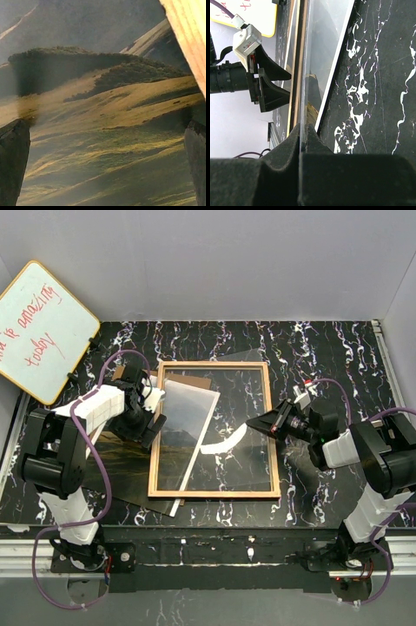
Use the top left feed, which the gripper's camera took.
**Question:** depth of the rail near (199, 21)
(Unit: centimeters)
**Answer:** It's roughly 10.8 cm from the lens.

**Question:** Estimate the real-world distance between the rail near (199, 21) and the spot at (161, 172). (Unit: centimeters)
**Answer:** roughly 9.7 cm

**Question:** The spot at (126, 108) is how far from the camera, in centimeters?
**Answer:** Maybe 14.4 cm.

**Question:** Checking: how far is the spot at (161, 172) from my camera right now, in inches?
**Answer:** Roughly 7.0 in from the viewpoint.

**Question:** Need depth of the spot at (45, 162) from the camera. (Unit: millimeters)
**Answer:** Approximately 172 mm.

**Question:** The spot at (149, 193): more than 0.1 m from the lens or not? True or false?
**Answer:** True

